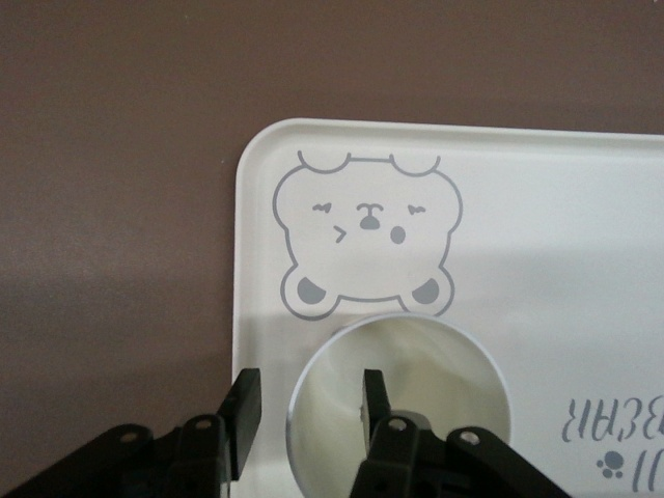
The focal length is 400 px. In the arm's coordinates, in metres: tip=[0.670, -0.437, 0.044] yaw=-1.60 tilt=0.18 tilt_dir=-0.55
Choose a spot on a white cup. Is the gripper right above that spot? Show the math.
White cup: pixel (441, 376)
Spot straight below the gripper: (308, 385)
Gap right in the picture ≈ 0.067 m
Gap up in the picture ≈ 0.002 m
Picture right, in the arm's axes = (cos(yaw), sin(yaw)) = (cos(-1.60), sin(-1.60)) = (-0.029, -1.000)
Picture up, in the arm's axes = (-sin(yaw), cos(yaw)) = (1.000, -0.029)
Move = gap right · picture right + gap up · picture up = 0.067 · (-0.029, -1.000) + 0.002 · (1.000, -0.029) = (0.000, -0.067) m
Target = tip + move = (0.670, -0.437) + (0.000, -0.067) = (0.670, -0.504) m
Distance to move = √(0.000² + (-0.067)²) = 0.067 m
Lined up (within 0.02 m)? 0.067 ≥ 0.02, so no
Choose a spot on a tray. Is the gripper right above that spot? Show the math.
Tray: pixel (520, 236)
Spot straight below the gripper: (308, 385)
Gap right in the picture ≈ 0.121 m
Gap up in the picture ≈ 0.075 m
Picture right, in the arm's axes = (cos(yaw), sin(yaw)) = (cos(-1.60), sin(-1.60)) = (-0.029, -1.000)
Picture up, in the arm's axes = (-sin(yaw), cos(yaw)) = (1.000, -0.029)
Move = gap right · picture right + gap up · picture up = 0.121 · (-0.029, -1.000) + 0.075 · (1.000, -0.029) = (0.071, -0.123) m
Target = tip + move = (0.670, -0.437) + (0.071, -0.123) = (0.741, -0.560) m
Distance to move = √(0.071² + (-0.123)²) = 0.142 m
Lined up (within 0.02 m)? 0.142 ≥ 0.02, so no
